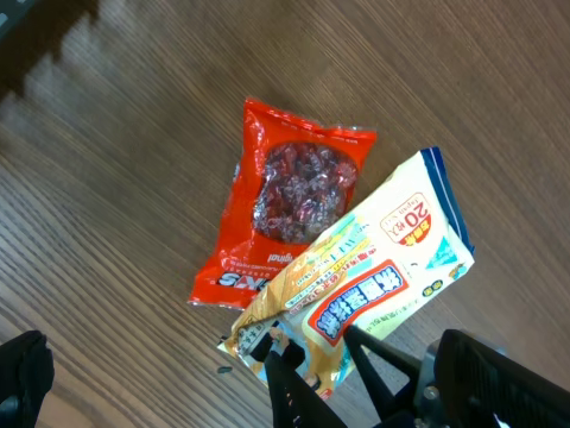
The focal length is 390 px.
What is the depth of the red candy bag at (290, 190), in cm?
29.1
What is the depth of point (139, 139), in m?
0.285
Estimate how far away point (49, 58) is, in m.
0.264
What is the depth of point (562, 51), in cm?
33.4
